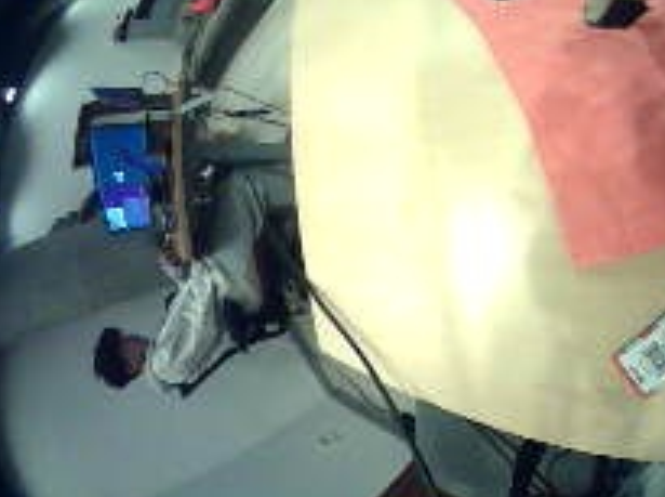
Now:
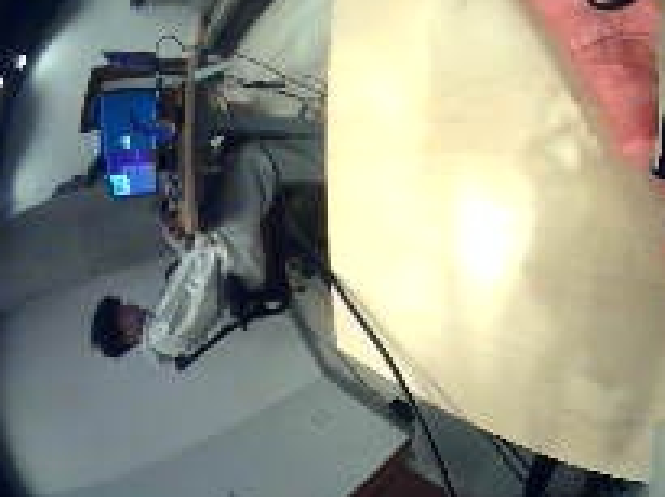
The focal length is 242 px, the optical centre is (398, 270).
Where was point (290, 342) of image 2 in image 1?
[292, 365]
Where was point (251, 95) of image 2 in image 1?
[237, 125]
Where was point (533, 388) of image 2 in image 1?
[500, 371]
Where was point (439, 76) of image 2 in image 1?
[379, 89]
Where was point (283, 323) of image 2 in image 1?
[284, 345]
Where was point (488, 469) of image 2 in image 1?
[491, 472]
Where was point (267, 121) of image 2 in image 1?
[254, 149]
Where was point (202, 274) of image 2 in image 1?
[200, 301]
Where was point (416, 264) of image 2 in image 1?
[378, 262]
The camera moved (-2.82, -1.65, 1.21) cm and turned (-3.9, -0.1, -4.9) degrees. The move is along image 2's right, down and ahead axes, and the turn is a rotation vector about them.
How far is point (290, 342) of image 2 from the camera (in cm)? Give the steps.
Match in image 1: (292, 365)
Lens distortion: too large to triangulate
Depth by eye ~ 180.5 cm
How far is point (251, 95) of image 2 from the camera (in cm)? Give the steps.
Match in image 1: (237, 125)
Lens distortion: too large to triangulate
Depth by eye ~ 183.0 cm
